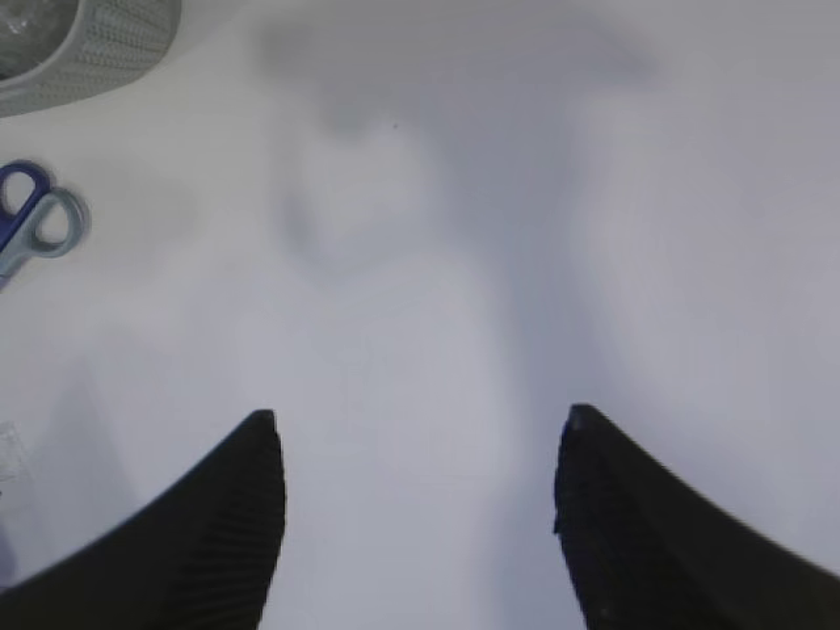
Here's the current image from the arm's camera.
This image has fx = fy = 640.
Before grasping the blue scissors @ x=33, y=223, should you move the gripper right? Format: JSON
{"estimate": false}
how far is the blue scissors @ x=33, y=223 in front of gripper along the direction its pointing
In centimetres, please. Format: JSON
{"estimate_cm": 22.0}
